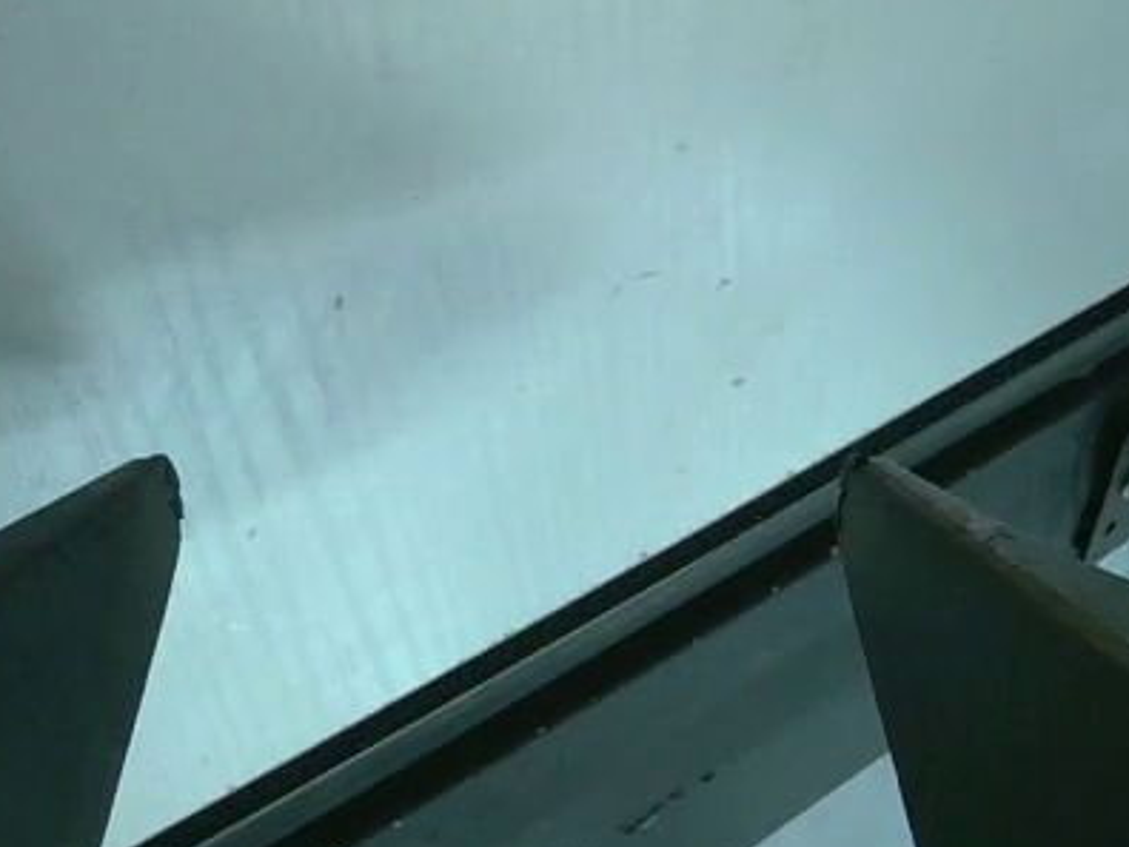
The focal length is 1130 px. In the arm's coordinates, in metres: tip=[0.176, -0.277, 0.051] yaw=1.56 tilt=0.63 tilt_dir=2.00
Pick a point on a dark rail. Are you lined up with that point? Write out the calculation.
Dark rail: pixel (796, 594)
Going straight down, the gripper lands at: (352, 327)
Gap right in the image ≈ 0.117 m
Gap up in the image ≈ -0.130 m
Image right, in the arm's axes = (cos(yaw), sin(yaw)) = (cos(1.56), sin(1.56)) = (0.011, 1.000)
Image up, in the arm's axes = (-sin(yaw), cos(yaw)) = (-1.000, 0.011)
Move = gap right * image right + gap up * image up = 0.117 * (0.011, 1.000) + (-0.130) * (-1.000, 0.011) = (0.131, 0.116) m
Goal = tip + move = (0.176, -0.277) + (0.131, 0.116) = (0.307, -0.161) m
Distance to move = sqrt(0.131^2 + 0.116^2) = 0.175 m
Lined up (within 0.02 m)? 0.175 >= 0.02, so no
